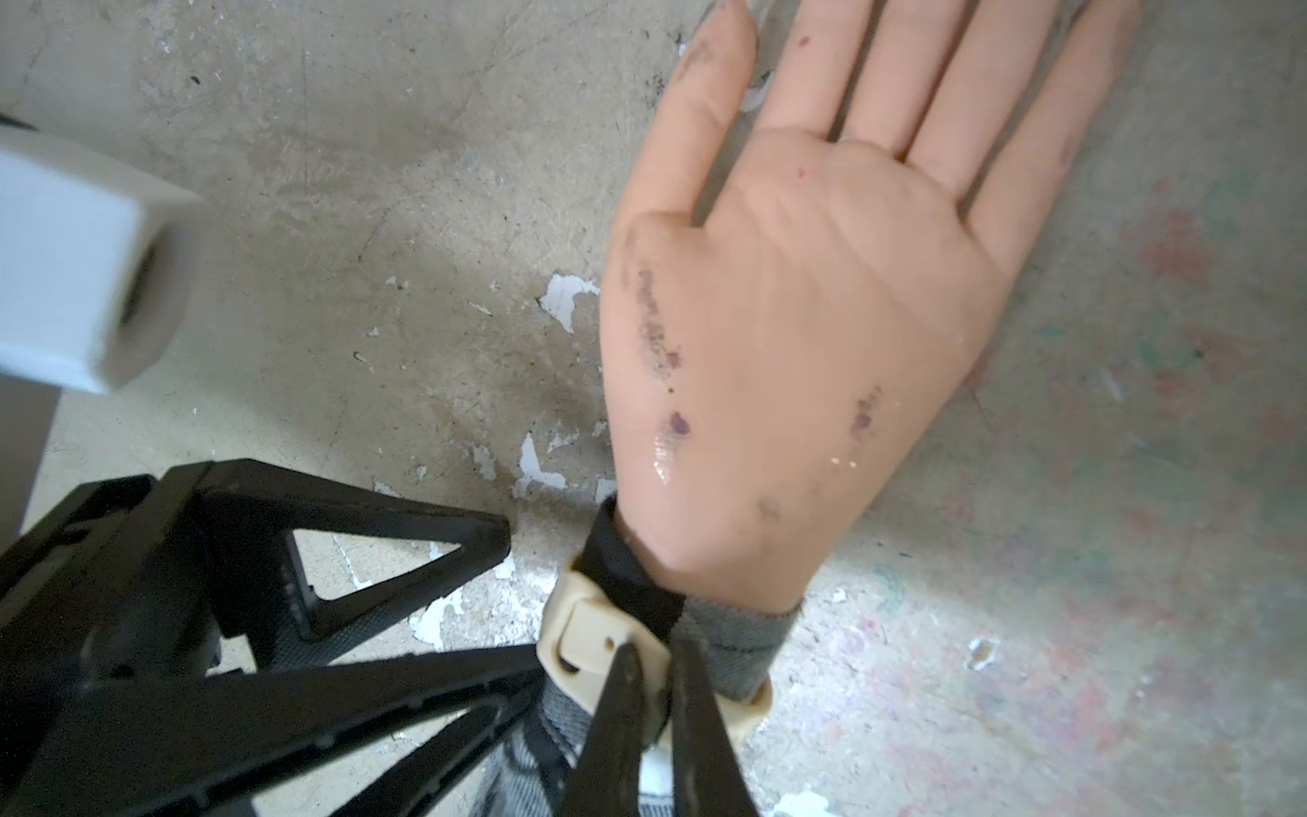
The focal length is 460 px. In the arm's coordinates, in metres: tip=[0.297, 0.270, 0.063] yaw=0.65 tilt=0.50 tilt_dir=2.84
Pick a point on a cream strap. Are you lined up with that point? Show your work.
Cream strap: pixel (587, 628)
Where the gripper would land: (652, 669)
Offset right in the picture ~ -0.014 m
Offset up in the picture ~ 0.006 m
Picture right, in the arm's axes = (cos(yaw), sin(yaw)) = (cos(0.65), sin(0.65)) = (0.796, 0.605)
Picture up, in the arm's axes = (-sin(yaw), cos(yaw)) = (-0.605, 0.796)
Move = offset right * picture right + offset up * picture up = -0.014 * (0.796, 0.605) + 0.006 * (-0.605, 0.796) = (-0.015, -0.004) m
Goal = tip + move = (0.297, 0.270) + (-0.015, -0.004) = (0.282, 0.266) m
Length of the move = sqrt((-0.015)**2 + (-0.004)**2) = 0.016 m
Lined up (within 0.02 m)? 0.016 < 0.02, so yes
